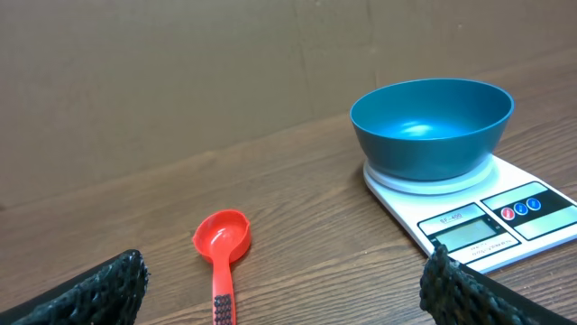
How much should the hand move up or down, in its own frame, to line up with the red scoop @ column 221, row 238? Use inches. down 6.4 inches
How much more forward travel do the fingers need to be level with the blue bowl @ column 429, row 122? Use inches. approx. 12.2 inches
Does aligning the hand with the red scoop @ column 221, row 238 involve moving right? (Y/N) N
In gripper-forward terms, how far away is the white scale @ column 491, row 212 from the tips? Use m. approx. 0.163 metres
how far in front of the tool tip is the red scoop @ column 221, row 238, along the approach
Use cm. approx. 20.2 centimetres
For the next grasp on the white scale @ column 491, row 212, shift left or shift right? right
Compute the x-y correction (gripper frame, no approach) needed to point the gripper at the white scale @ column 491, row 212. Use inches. right 7.8 inches, down 3.8 inches
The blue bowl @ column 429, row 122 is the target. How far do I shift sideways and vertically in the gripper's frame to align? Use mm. right 190 millimetres, down 53 millimetres
